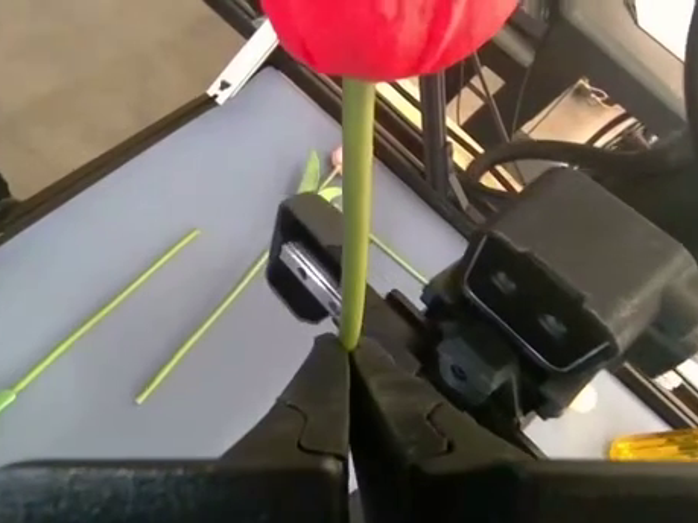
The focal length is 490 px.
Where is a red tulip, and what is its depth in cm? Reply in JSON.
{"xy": [376, 40], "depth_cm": 7.0}
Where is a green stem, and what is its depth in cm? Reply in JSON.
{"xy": [359, 90], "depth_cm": 7.9}
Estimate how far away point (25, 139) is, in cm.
135.1
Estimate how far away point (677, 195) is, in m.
0.166
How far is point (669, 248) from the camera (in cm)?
12.9
